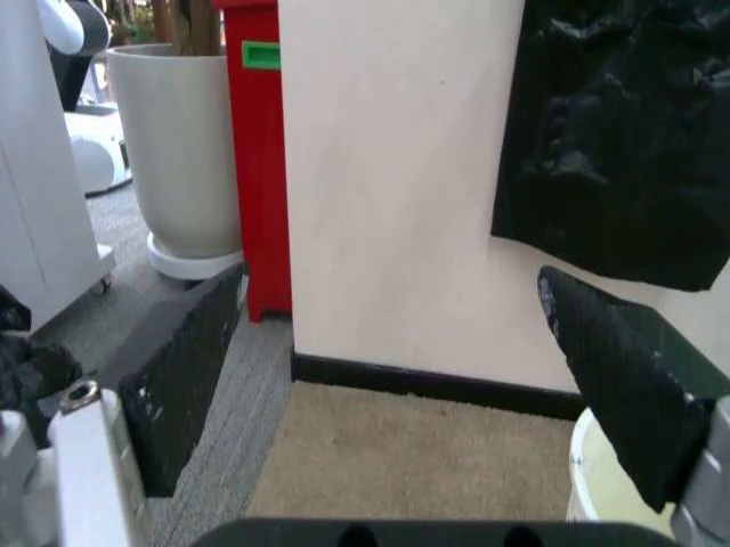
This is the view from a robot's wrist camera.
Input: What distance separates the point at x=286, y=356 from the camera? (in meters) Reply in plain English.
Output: Approximately 0.902 m.
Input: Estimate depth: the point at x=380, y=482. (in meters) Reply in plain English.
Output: That's 0.670 m.
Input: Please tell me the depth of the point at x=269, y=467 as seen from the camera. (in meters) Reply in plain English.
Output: Maybe 0.690 m.
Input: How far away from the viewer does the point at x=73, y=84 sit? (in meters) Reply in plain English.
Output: Roughly 1.617 m from the viewpoint.
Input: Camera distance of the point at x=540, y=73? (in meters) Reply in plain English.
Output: About 0.543 m from the camera.
